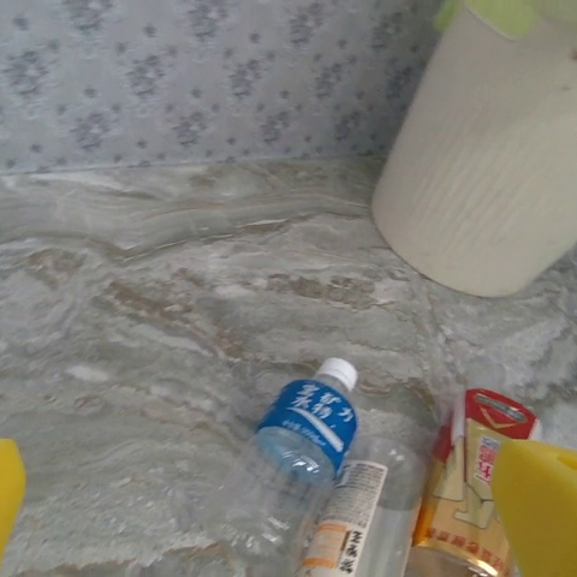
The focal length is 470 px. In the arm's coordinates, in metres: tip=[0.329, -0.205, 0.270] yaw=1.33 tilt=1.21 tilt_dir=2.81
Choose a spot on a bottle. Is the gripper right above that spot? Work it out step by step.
Bottle: at (362, 535)
Where the gripper would land: below the image
Offset right in the image ≈ 0.110 m
Offset up in the image ≈ 0.047 m
Image right, in the arm's axes = (cos(yaw), sin(yaw)) = (cos(1.33), sin(1.33)) = (0.238, 0.971)
Image up, in the arm's axes = (-sin(yaw), cos(yaw)) = (-0.971, 0.238)
Move = offset right * image right + offset up * image up = 0.110 * (0.238, 0.971) + 0.047 * (-0.971, 0.238) = (-0.019, 0.118) m
Target = tip + move = (0.329, -0.205) + (-0.019, 0.118) = (0.310, -0.087) m
Length of the move = sqrt((-0.019)^2 + 0.118^2) = 0.120 m
Lined up (within 0.02 m)? 0.120 >= 0.02, so no
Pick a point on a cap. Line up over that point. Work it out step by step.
Cap: at (341, 369)
Where the gripper would land: below the image
Offset right in the image ≈ 0.115 m
Offset up in the image ≈ 0.168 m
Image right, in the arm's axes = (cos(yaw), sin(yaw)) = (cos(1.33), sin(1.33)) = (0.238, 0.971)
Image up, in the arm's axes = (-sin(yaw), cos(yaw)) = (-0.971, 0.238)
Move = offset right * image right + offset up * image up = 0.115 * (0.238, 0.971) + 0.168 * (-0.971, 0.238) = (-0.136, 0.152) m
Target = tip + move = (0.329, -0.205) + (-0.136, 0.152) = (0.193, -0.053) m
Length of the move = sqrt((-0.136)^2 + 0.152^2) = 0.204 m
Lined up to begin with (within 0.02 m)? 0.204 >= 0.02, so no
